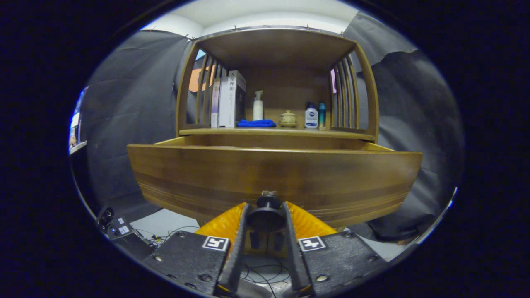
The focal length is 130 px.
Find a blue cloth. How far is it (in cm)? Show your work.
Location: (258, 123)
Edge pixels: (238, 123), (275, 123)
Size in the image = 275 - 238 = 37 px
Actual size ~ 13.8 cm
Depth = focal length * actual size / size in the image = 130 * 13.8 / 37 = 48.5 cm
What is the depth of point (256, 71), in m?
0.55
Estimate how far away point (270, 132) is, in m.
0.29
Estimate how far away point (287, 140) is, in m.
0.34
